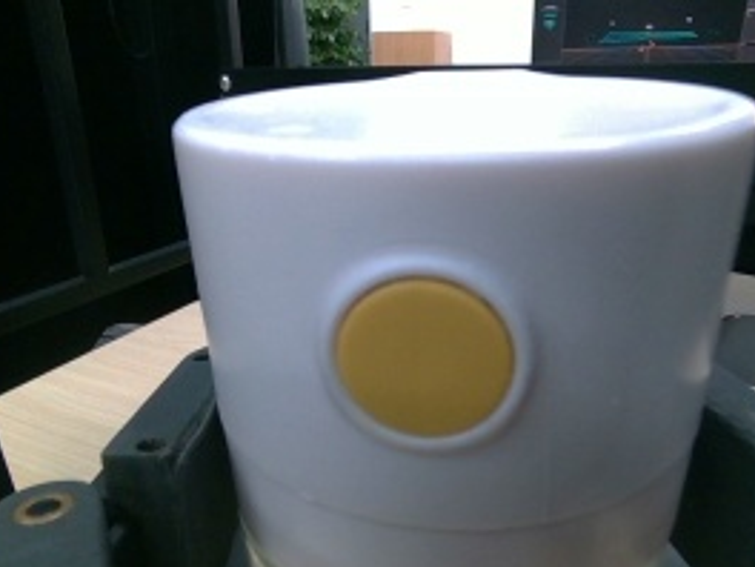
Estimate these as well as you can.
Prompt: need distance the round yellow button at [424, 356] to the jar at [467, 345]
Response: about 4 mm

Prompt: Teleop here, how wide is the round yellow button at [424, 356] so I can set the jaws?
Response: about 15 mm

